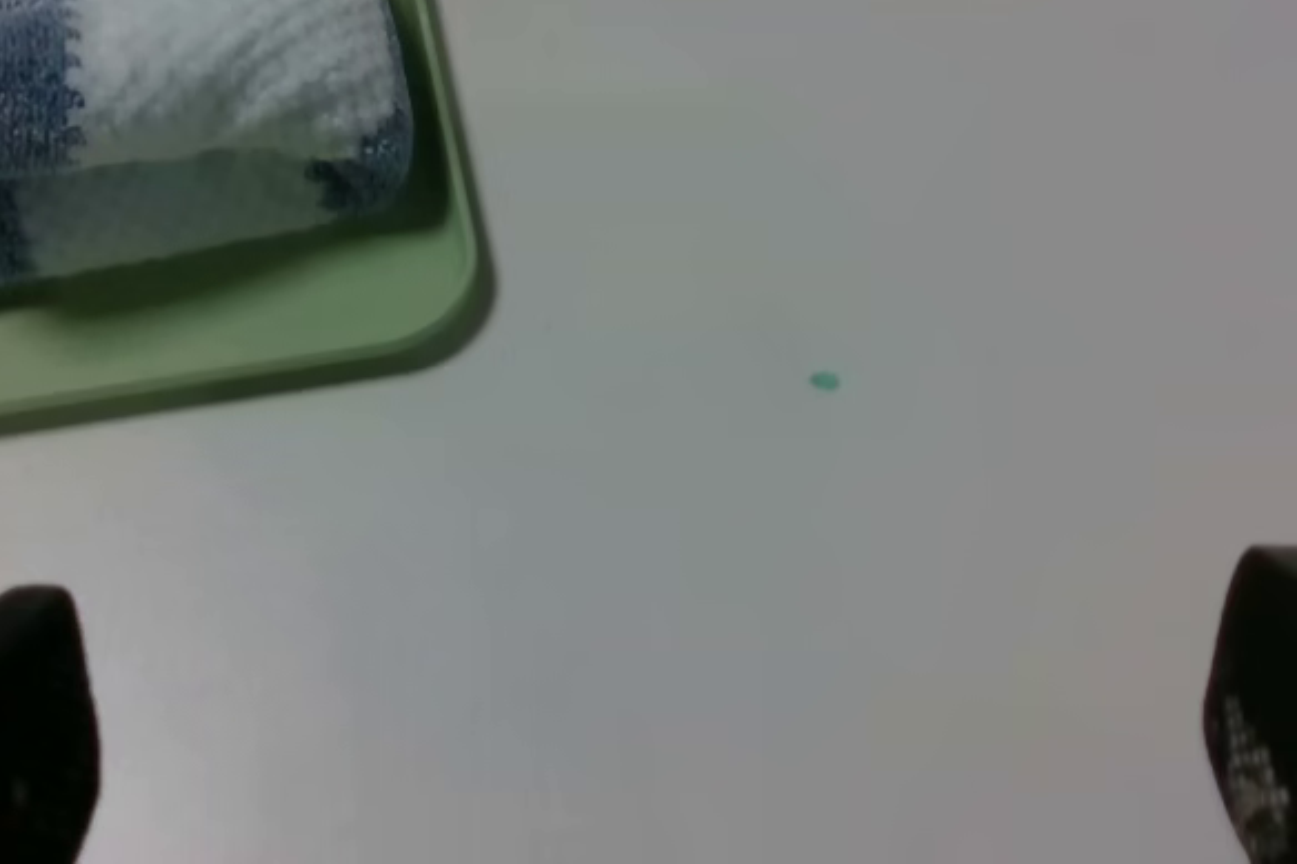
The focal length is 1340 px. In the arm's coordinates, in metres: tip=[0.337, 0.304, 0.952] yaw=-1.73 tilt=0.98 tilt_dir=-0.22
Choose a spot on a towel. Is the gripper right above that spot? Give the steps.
Towel: pixel (138, 63)
Where the gripper would land: below the picture
Error right in the picture ≈ -0.101 m
Error up in the picture ≈ 0.195 m
Picture right, in the arm's axes = (cos(yaw), sin(yaw)) = (cos(-1.73), sin(-1.73)) = (-0.159, -0.987)
Picture up, in the arm's axes = (-sin(yaw), cos(yaw)) = (0.987, -0.159)
Move = error right · picture right + error up · picture up = -0.101 · (-0.159, -0.987) + 0.195 · (0.987, -0.159) = (0.209, 0.069) m
Target = tip + move = (0.337, 0.304) + (0.209, 0.069) = (0.546, 0.373) m
Distance to move = √(0.209² + 0.069²) = 0.220 m
Lined up (within 0.02 m)? 0.220 ≥ 0.02, so no
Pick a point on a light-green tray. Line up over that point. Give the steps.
Light-green tray: pixel (367, 298)
Where the gripper would land: below the picture
Error right in the picture ≈ -0.050 m
Error up in the picture ≈ 0.184 m
Picture right, in the arm's axes = (cos(yaw), sin(yaw)) = (cos(-1.73), sin(-1.73)) = (-0.159, -0.987)
Picture up, in the arm's axes = (-sin(yaw), cos(yaw)) = (0.987, -0.159)
Move = error right · picture right + error up · picture up = -0.050 · (-0.159, -0.987) + 0.184 · (0.987, -0.159) = (0.190, 0.020) m
Target = tip + move = (0.337, 0.304) + (0.190, 0.020) = (0.527, 0.324) m
Distance to move = √(0.190² + 0.020²) = 0.191 m
Already lined up (within 0.02 m)? 0.191 ≥ 0.02, so no
